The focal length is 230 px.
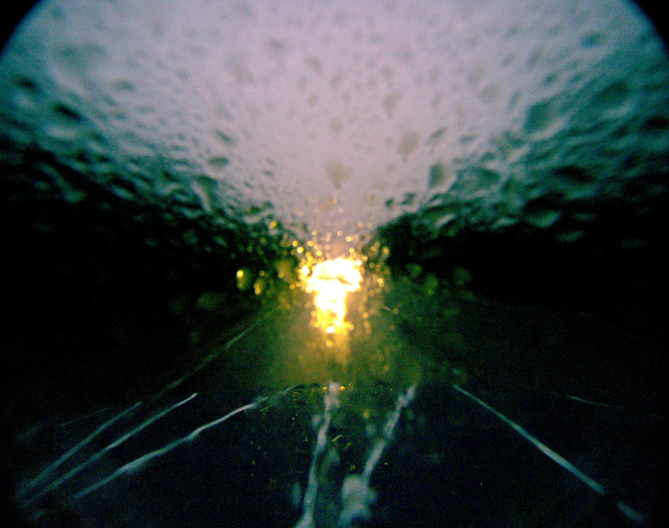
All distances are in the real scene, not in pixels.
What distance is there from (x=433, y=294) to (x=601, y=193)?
852 centimetres

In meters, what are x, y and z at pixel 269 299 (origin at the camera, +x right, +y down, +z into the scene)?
(-3.25, 1.62, 11.59)

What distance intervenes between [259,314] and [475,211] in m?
23.8

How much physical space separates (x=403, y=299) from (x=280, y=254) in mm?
22571

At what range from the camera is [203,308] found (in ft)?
41.3

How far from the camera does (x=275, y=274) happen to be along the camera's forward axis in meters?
28.7

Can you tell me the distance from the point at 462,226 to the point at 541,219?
14069 millimetres

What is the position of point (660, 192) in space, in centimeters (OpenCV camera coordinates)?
(1063, -242, 769)

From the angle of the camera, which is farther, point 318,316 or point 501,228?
point 501,228

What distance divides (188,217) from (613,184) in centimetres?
2019

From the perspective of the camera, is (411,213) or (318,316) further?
(411,213)

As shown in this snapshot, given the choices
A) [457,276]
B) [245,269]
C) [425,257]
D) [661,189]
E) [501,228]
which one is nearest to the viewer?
[661,189]

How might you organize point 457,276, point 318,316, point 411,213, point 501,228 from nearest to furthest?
point 318,316 < point 501,228 < point 457,276 < point 411,213

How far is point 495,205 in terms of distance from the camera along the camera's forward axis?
23233 millimetres

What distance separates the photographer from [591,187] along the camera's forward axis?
12.8m

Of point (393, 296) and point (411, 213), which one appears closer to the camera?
point (393, 296)

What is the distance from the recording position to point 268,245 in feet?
105

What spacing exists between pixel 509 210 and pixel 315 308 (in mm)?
13183

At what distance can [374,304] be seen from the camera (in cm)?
978

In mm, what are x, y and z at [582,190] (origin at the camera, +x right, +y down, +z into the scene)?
(12719, -3942, 12102)

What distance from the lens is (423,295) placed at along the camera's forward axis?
38.2ft

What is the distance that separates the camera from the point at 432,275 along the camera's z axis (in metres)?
22.5

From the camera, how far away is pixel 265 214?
55107 millimetres
